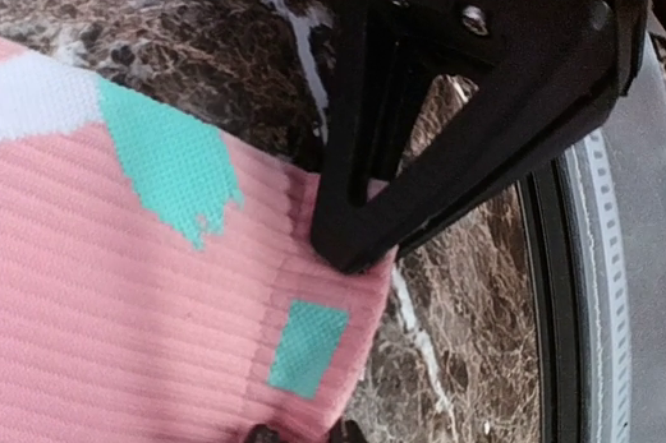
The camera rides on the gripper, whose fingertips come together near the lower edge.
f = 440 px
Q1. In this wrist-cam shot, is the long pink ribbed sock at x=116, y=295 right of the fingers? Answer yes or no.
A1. no

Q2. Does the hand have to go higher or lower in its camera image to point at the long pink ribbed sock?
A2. up

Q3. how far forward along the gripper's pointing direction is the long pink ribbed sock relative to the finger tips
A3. 0.009 meters

